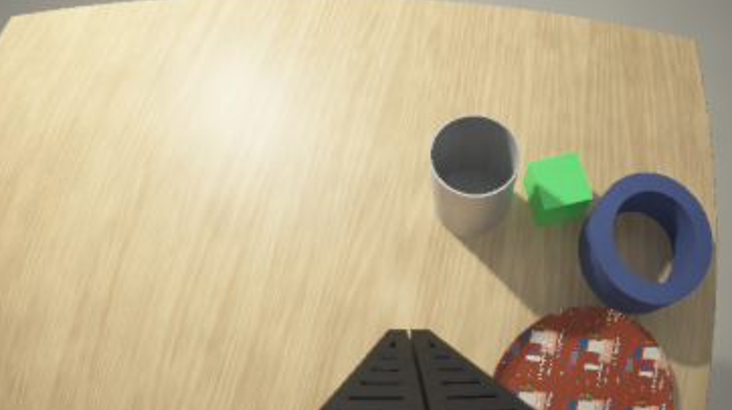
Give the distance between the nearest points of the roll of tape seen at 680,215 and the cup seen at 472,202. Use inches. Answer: 3
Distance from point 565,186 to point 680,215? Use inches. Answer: 4
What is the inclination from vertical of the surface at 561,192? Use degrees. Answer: 89
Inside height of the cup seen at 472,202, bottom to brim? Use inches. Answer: 4
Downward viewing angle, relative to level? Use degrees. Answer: 66
